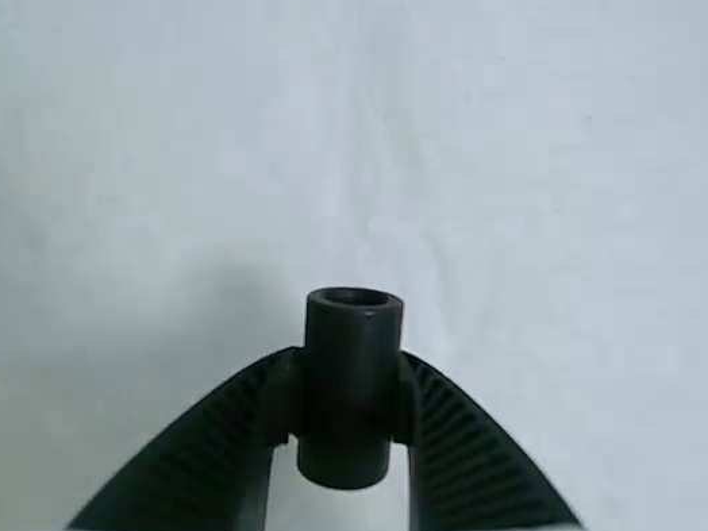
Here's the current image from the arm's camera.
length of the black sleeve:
4.4 cm
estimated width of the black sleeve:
2.0 cm
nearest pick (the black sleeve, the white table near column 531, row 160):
the black sleeve
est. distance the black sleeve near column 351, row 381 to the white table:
9.7 cm
